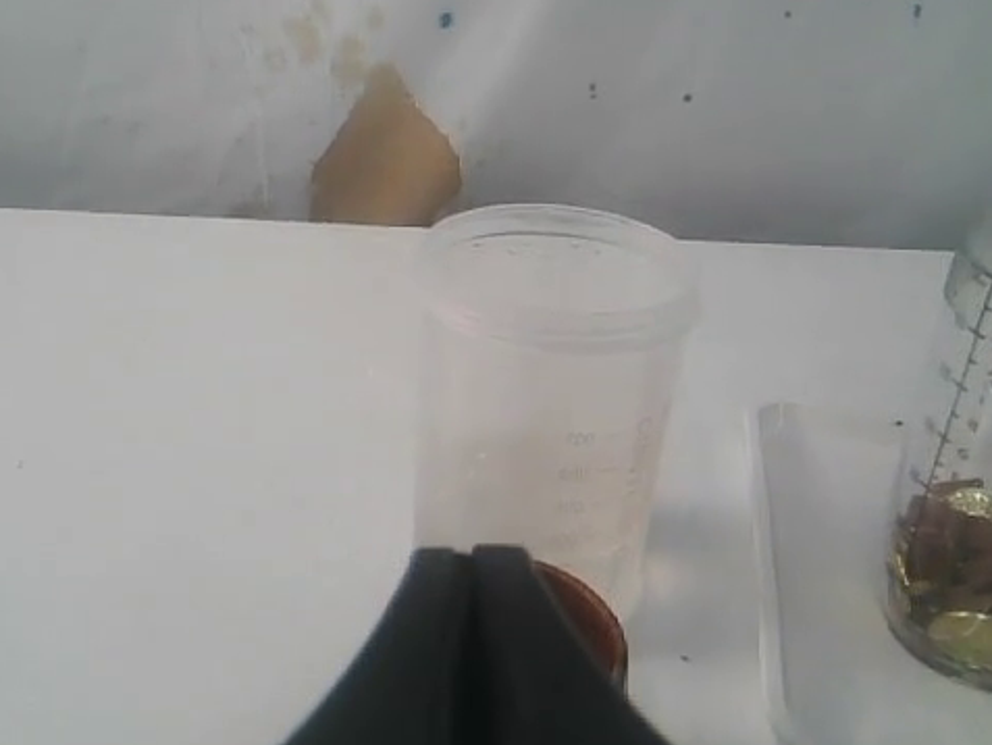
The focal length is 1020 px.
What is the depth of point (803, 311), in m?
0.665
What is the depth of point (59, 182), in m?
0.811
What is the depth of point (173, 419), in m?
0.504
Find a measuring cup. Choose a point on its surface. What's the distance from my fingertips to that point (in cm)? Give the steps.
Where the fingertips would meet: pixel (466, 603), depth ≈ 12.0 cm
Measuring cup: pixel (560, 309), depth ≈ 34.0 cm
Forward = object depth − fingertip depth = 34.0 − 12.0 = 22.0 cm
Right of the fingertips ≈ 3.5 cm
Down from the fingertips ≈ -3.9 cm
Straight-line distance = √(forward² + right² + down²) = √(22.0² + 3.5² + (-3.9)²) = 22.6 cm
